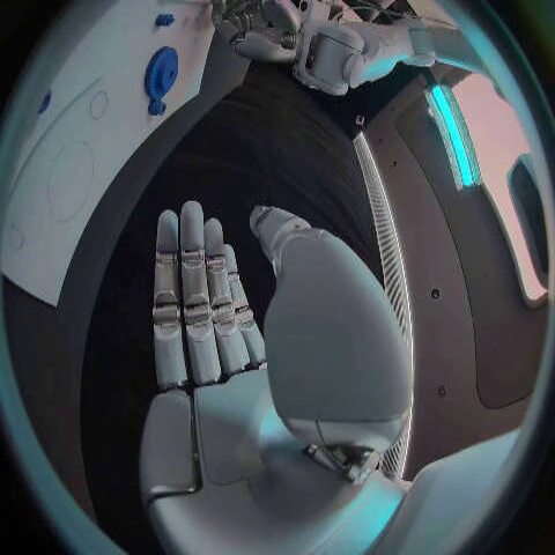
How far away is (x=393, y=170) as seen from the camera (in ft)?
4.221

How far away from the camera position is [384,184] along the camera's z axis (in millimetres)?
1382

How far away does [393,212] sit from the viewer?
1.225 metres

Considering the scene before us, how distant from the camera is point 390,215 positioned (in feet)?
4.094

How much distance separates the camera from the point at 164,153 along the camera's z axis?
241 mm

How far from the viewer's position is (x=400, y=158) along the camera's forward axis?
1.213 m

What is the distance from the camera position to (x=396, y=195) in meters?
1.223
